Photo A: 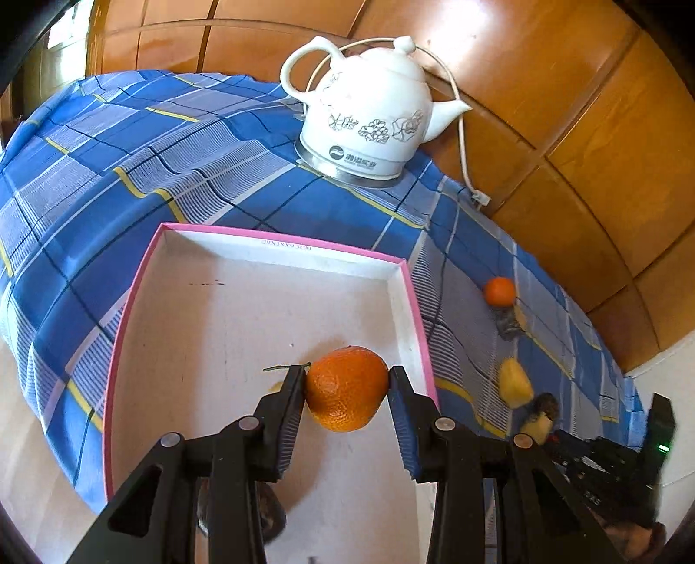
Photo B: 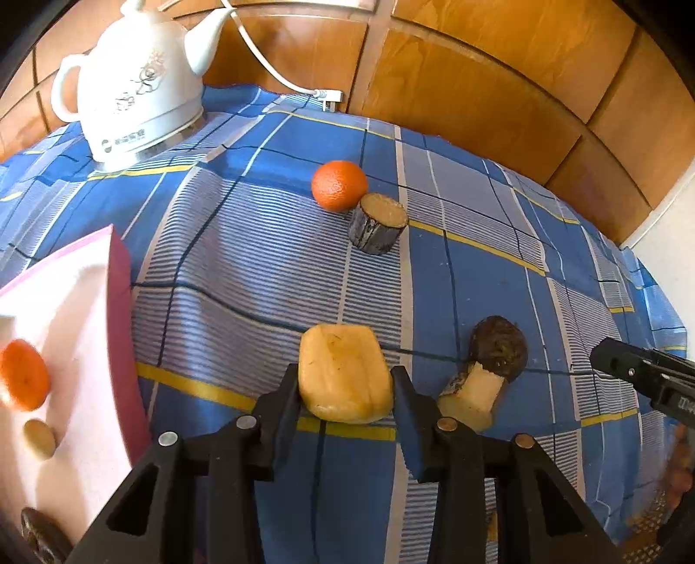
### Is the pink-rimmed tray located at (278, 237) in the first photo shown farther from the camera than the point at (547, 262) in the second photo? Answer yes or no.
no

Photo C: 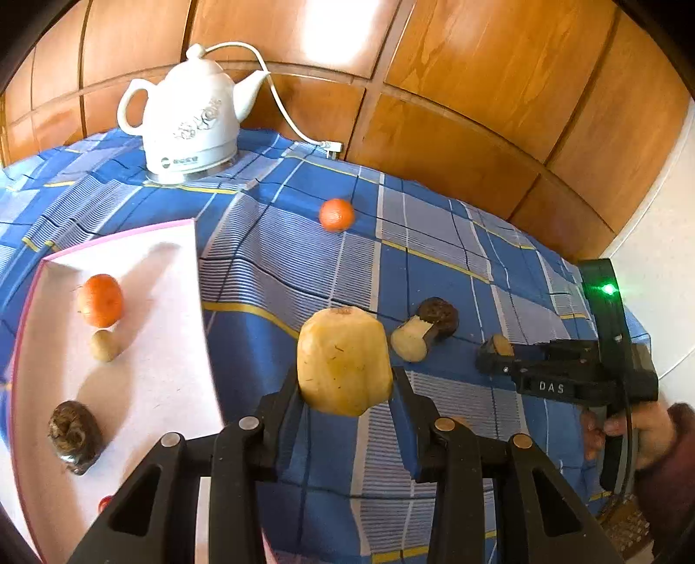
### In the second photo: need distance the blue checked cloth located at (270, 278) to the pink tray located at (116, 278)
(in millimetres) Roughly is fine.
89 mm

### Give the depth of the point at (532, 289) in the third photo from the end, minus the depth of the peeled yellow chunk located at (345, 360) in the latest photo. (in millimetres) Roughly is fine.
260 mm

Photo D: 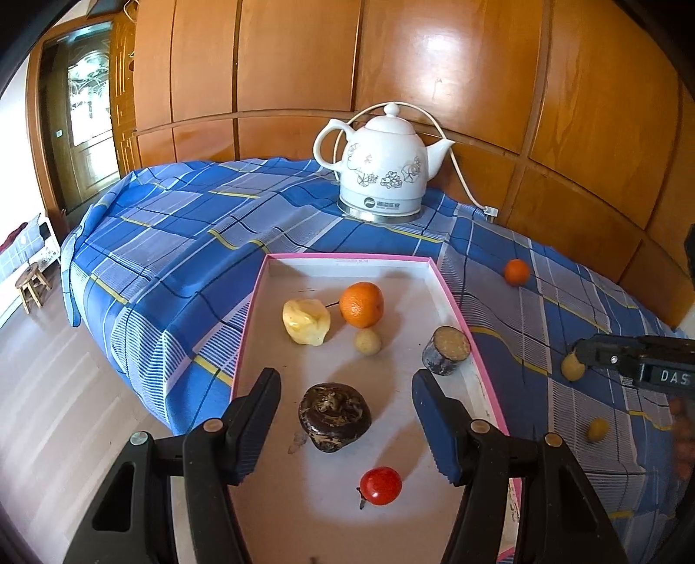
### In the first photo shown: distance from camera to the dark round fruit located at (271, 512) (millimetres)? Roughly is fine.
97 mm

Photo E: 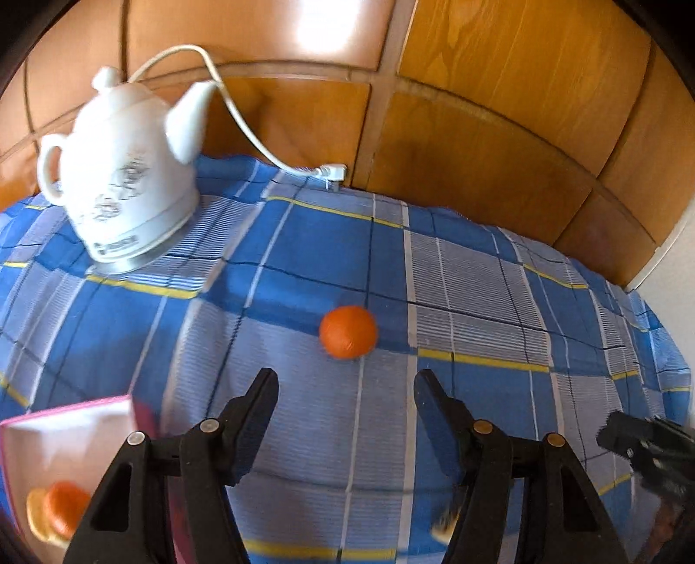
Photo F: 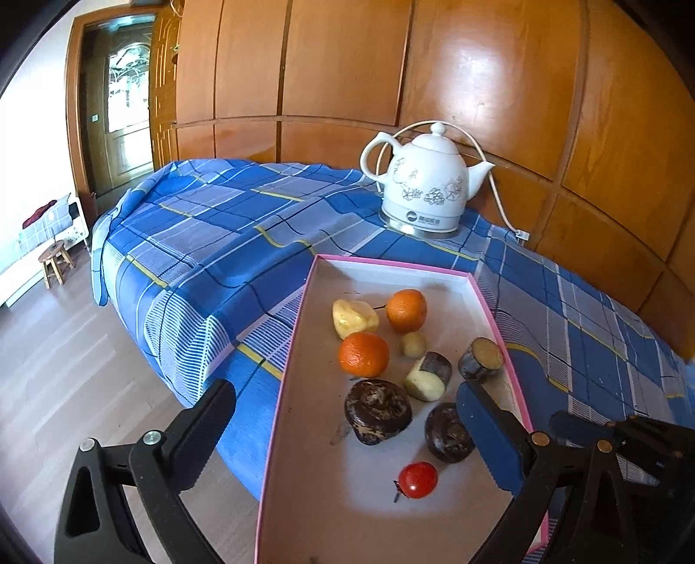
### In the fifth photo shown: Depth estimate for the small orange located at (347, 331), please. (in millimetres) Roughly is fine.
169 mm

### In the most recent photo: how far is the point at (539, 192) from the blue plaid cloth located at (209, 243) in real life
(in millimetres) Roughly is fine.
641 mm

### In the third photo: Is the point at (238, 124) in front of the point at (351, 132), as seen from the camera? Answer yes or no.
yes

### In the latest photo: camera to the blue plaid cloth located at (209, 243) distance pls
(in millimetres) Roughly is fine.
360 mm

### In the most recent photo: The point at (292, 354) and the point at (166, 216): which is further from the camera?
the point at (166, 216)

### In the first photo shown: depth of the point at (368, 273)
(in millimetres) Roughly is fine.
211 mm

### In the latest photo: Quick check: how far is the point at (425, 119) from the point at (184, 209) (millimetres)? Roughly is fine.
559 mm

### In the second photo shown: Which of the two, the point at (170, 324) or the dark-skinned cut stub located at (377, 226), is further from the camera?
the dark-skinned cut stub located at (377, 226)

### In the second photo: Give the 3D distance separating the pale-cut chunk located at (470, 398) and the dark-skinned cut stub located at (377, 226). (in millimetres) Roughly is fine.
110 mm

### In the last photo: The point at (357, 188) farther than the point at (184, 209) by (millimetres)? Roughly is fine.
96 mm

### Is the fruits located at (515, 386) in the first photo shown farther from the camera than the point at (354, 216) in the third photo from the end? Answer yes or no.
no

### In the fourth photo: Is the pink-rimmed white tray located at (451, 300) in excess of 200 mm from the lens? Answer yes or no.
yes

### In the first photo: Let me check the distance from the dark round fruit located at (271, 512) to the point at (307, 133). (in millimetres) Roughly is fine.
360 mm

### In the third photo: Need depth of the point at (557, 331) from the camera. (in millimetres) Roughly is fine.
319 mm

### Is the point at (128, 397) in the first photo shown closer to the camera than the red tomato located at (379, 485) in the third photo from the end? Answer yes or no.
yes

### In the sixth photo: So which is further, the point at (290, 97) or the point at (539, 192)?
the point at (290, 97)

